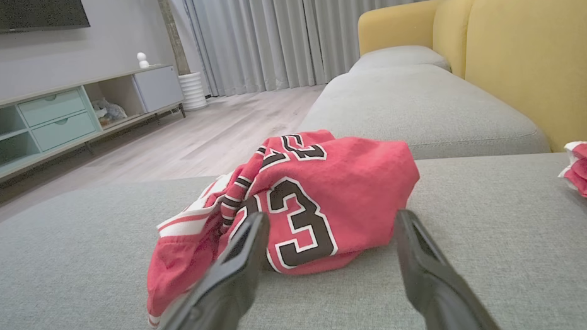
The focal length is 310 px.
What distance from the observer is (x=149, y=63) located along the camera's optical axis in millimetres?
3274

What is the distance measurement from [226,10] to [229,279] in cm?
417.5

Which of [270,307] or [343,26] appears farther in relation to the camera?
[343,26]

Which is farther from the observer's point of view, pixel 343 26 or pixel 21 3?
pixel 343 26

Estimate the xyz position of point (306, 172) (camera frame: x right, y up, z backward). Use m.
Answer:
(0.010, -0.006, -0.236)

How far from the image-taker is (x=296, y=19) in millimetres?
3604

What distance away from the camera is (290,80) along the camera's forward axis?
3.88 m

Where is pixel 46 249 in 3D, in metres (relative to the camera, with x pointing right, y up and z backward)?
(-0.286, -0.098, -0.376)

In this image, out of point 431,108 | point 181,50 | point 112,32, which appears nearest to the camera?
point 431,108

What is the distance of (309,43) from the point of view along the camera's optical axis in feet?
11.98

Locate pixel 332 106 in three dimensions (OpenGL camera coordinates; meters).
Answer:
(0.111, 0.165, -0.889)

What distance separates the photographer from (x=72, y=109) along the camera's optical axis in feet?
7.11

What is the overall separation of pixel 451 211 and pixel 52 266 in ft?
1.34

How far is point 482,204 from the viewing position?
0.922 ft

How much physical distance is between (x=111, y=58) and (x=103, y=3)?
44.8 centimetres

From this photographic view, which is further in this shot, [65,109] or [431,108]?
[65,109]

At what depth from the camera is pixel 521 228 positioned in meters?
0.24

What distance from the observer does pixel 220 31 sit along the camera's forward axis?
389.5cm

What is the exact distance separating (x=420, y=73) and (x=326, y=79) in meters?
2.70

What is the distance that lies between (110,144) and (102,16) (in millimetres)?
1083

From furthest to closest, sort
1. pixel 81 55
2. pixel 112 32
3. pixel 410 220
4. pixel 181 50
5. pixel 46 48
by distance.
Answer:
pixel 181 50 → pixel 112 32 → pixel 81 55 → pixel 46 48 → pixel 410 220

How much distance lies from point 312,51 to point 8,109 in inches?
107.61

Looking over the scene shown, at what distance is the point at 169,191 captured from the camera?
48.1 cm
